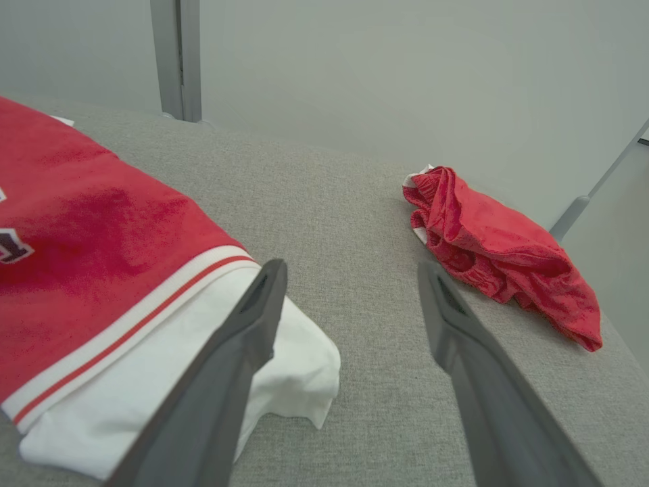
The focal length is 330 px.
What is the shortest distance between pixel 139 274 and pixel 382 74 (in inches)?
23.62

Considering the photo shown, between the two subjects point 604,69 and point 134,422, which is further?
point 604,69

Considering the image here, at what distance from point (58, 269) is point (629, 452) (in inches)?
13.73

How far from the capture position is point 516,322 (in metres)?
0.254

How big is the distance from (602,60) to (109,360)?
89.0cm

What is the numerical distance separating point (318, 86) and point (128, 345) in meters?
0.602

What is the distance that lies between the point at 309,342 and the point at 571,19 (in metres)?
0.763

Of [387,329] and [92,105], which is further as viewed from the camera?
[92,105]

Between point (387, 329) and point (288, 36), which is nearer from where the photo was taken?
point (387, 329)

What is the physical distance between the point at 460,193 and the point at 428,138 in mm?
503

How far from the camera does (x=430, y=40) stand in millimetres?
589

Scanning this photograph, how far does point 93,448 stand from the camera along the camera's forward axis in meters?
0.135

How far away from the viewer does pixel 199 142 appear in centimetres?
35.2

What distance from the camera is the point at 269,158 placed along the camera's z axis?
35.7 cm

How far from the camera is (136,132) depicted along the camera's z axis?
1.114 feet

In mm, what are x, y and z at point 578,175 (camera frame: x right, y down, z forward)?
(623, -167, 780)

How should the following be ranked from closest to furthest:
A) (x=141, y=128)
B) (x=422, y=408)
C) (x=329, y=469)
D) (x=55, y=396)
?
1. (x=55, y=396)
2. (x=329, y=469)
3. (x=422, y=408)
4. (x=141, y=128)

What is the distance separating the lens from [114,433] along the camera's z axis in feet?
0.461

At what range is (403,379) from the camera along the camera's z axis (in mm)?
198

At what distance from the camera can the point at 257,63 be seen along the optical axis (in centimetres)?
60.8

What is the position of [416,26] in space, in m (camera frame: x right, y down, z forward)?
(0.163, -0.382, 0.575)

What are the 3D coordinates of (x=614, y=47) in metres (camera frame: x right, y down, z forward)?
(0.559, -0.380, 0.594)

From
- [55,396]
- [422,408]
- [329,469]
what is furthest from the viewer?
[422,408]
